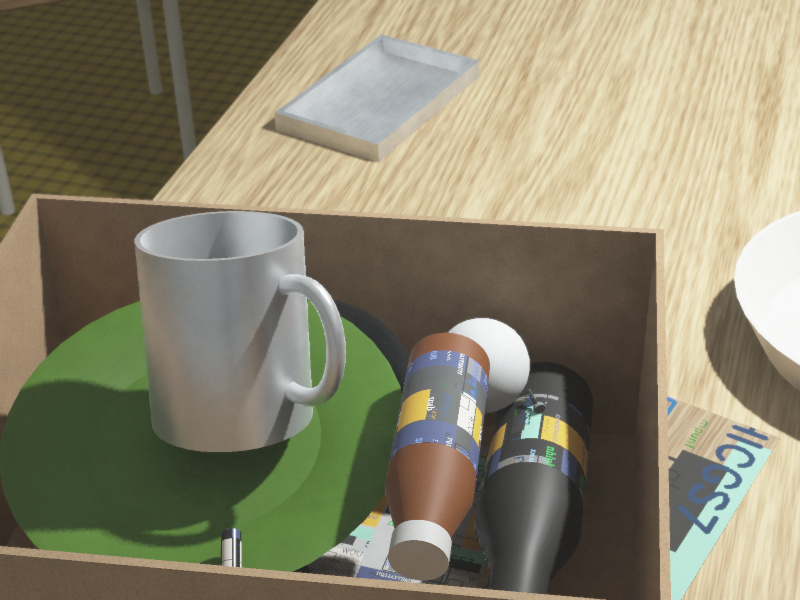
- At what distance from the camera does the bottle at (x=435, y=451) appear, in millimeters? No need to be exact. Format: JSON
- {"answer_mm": 711}
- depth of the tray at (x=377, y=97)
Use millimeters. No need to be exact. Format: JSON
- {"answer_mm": 1335}
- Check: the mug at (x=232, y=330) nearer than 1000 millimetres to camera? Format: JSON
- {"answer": true}
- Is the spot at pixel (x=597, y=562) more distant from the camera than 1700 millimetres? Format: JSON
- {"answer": false}
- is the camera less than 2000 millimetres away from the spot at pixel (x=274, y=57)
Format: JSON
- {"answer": true}
